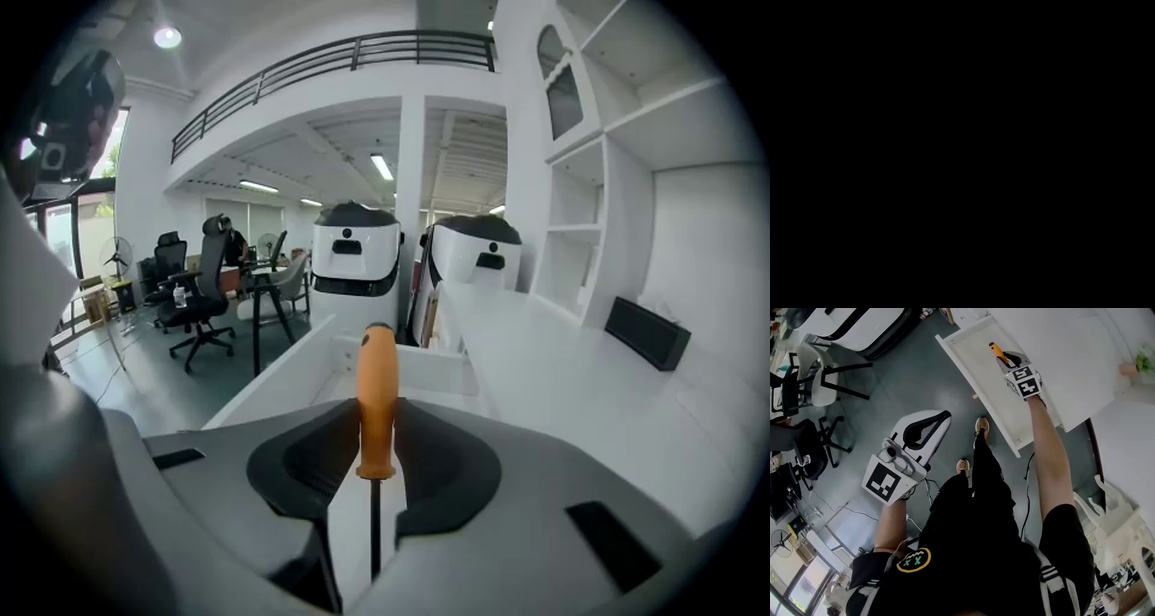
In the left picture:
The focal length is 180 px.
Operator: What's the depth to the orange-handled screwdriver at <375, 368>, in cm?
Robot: About 11.1 cm.
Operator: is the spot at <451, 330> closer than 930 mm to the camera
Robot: yes
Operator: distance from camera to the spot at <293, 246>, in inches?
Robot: The depth is 206.1 in.
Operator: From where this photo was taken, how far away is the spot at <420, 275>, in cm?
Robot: 128.1 cm, roughly.
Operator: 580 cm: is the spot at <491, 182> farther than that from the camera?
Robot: no
